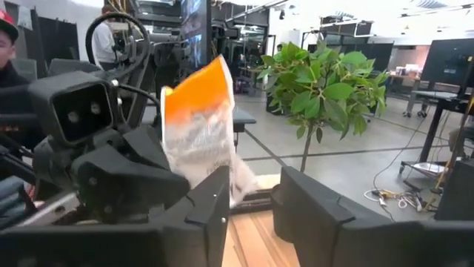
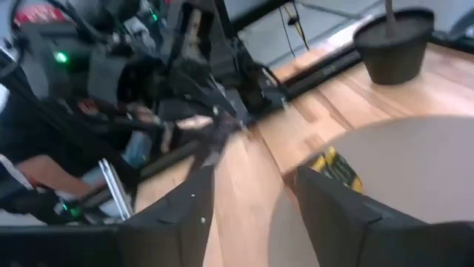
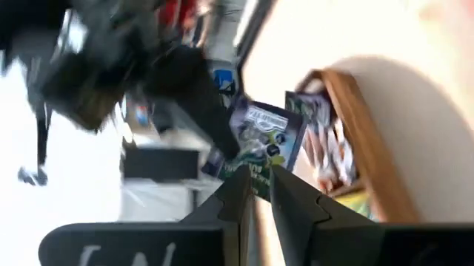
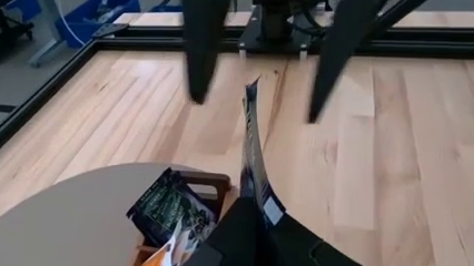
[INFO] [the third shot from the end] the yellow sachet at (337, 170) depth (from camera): 30 centimetres
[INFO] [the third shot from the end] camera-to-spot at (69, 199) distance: 65 centimetres
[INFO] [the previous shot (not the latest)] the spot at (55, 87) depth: 15 centimetres
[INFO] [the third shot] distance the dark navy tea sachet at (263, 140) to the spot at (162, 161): 509 centimetres
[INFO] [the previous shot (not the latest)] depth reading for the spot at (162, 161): 498 centimetres
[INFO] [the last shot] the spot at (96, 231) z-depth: 39 centimetres
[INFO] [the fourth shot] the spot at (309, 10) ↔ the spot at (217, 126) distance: 36 centimetres
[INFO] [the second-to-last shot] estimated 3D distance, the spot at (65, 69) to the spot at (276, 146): 15 centimetres
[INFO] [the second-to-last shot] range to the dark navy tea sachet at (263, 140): 18 centimetres
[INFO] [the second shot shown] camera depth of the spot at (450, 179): 29 centimetres
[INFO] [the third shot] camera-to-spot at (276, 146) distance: 18 centimetres
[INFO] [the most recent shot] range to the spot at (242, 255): 7 centimetres
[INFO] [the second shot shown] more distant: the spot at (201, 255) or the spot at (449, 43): the spot at (449, 43)
